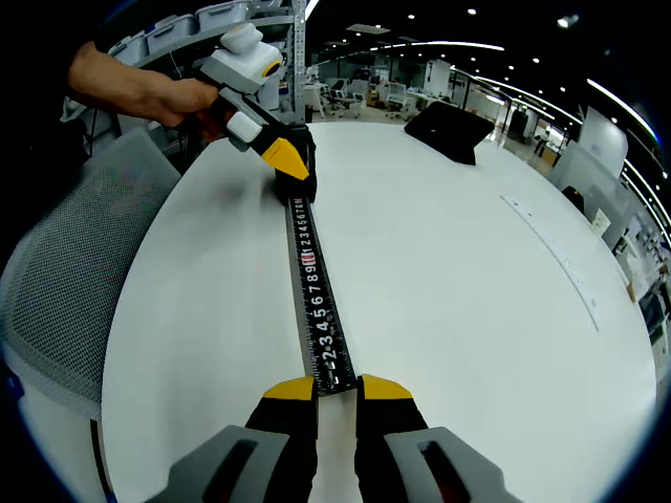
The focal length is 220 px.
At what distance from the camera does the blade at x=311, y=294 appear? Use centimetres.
14.8
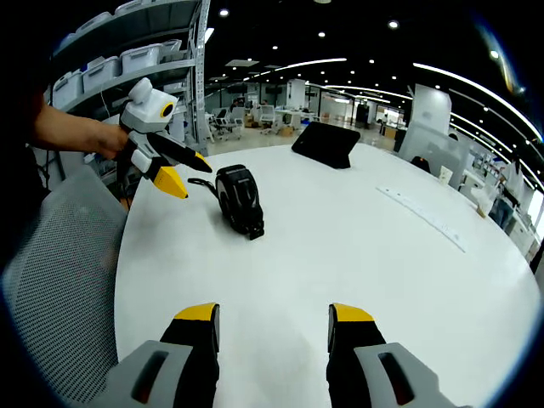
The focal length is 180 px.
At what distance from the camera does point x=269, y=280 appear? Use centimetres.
19.8
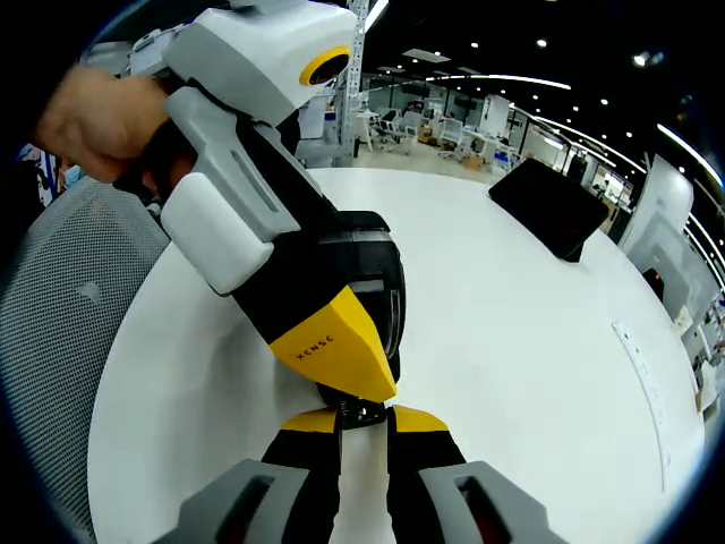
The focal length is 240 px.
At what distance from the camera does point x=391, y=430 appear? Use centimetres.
8.6
